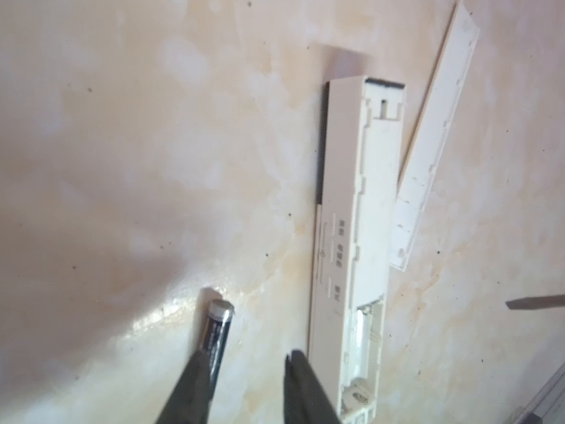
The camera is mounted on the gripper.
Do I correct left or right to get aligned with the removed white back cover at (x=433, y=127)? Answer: Right
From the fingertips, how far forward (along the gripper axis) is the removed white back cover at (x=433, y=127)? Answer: 12.4 centimetres
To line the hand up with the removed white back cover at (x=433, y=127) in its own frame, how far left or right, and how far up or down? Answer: Right: 11.5 centimetres, up: 2.9 centimetres
